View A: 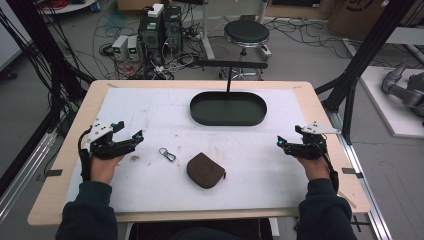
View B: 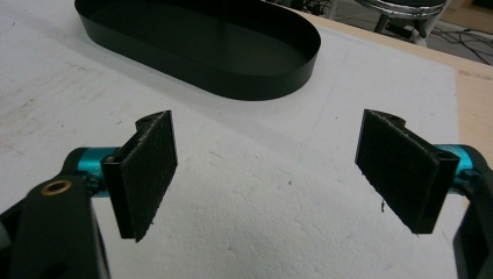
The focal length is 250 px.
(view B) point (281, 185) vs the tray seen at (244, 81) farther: the tray seen at (244, 81)
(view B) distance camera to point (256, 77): 221 mm
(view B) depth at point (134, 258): 145 mm
